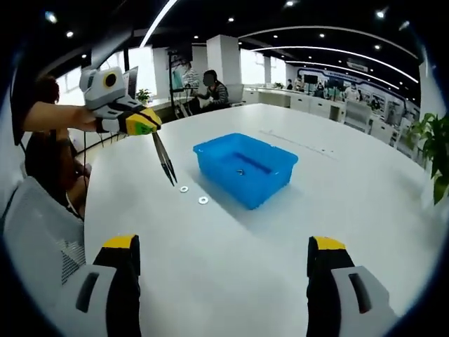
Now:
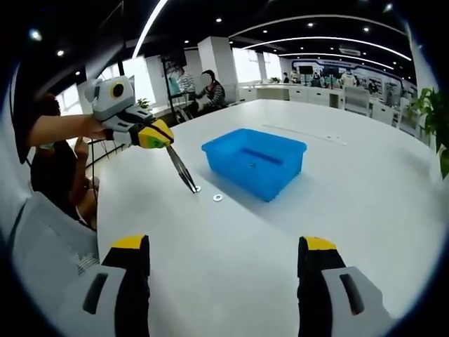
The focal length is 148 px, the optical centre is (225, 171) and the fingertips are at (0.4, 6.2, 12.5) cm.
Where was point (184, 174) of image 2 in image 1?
[168, 166]
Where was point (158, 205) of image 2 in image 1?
[145, 202]
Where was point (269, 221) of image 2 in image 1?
[252, 229]
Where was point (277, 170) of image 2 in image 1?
[265, 179]
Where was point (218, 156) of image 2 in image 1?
[209, 158]
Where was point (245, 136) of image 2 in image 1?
[238, 141]
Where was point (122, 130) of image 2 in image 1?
[111, 117]
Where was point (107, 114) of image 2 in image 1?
[98, 103]
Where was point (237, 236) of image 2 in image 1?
[217, 240]
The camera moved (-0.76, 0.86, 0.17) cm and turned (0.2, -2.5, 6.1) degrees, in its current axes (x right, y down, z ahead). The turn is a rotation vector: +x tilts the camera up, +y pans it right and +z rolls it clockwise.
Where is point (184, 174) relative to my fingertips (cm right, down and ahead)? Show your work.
In image 1: (168, 166)
Lens distortion: small
Without the rotation = (168, 166) rotated by (-0.2, 2.5, -6.1) degrees = (175, 172)
Disparity in x = 175 - 184 = -9 px, too small to triangulate
Depth ~ 21.6 cm
Right of the camera = (x - centre x) * depth / focal length = (184 - 225) * 21.6 / 148 = -6.0 cm
Down from the camera = (y - centre y) * depth / focal length = (174 - 171) * 21.6 / 148 = 0.4 cm
From the fingertips = (right, down, depth) - fingertips = (-6.0, 0.4, 21.6) - (0.4, 6.2, 12.5) = (-6.4, -5.8, 9.1) cm
Between the fingers? no
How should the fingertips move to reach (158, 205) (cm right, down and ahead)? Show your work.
In image 1: (145, 202)
Lens distortion: too large to triangulate
Depth ~ 23.8 cm
Right of the camera ~ -11.9 cm
Down from the camera ~ 6.0 cm
From the fingertips = (right, down, depth) - fingertips = (-11.9, 6.0, 23.8) - (0.4, 6.2, 12.5) = (-12.3, -0.2, 11.3) cm
Between the fingers? no
